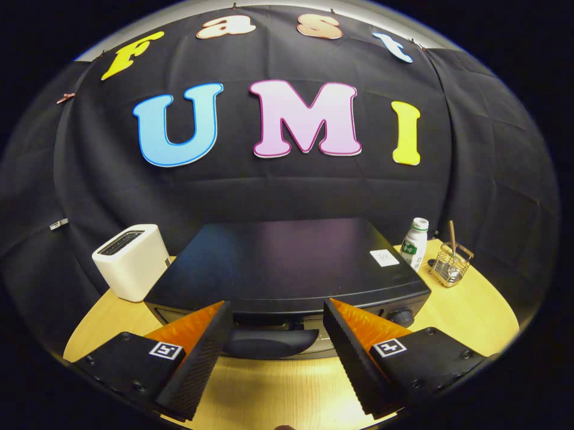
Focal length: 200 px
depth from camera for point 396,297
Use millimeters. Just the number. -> 152
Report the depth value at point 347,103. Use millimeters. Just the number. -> 543
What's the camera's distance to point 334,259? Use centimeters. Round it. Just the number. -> 23
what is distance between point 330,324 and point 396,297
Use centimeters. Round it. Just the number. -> 9
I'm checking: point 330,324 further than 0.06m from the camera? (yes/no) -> Yes
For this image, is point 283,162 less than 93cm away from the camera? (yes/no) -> Yes
